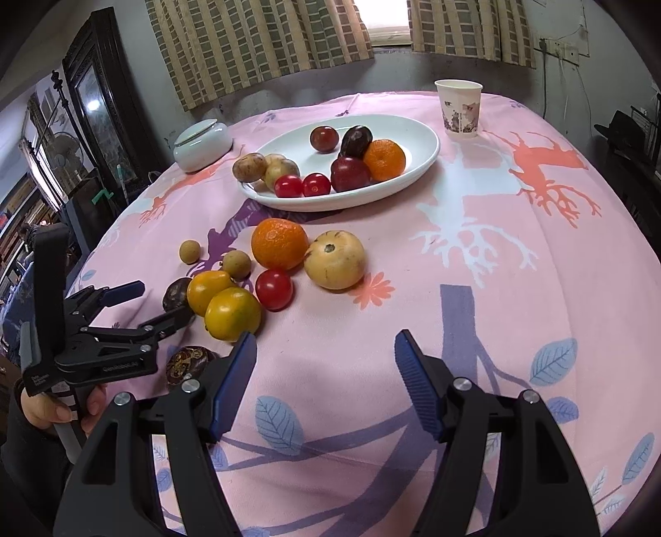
(1) Can I get the width of the red tomato seen at (274, 286) in mm?
Solution: 28
(2) i need the depth for the white jar
Give it in mm.
Solution: 429
(3) Tell which is farther away: the orange seen at (279, 241) or the white plate.
Solution: white plate
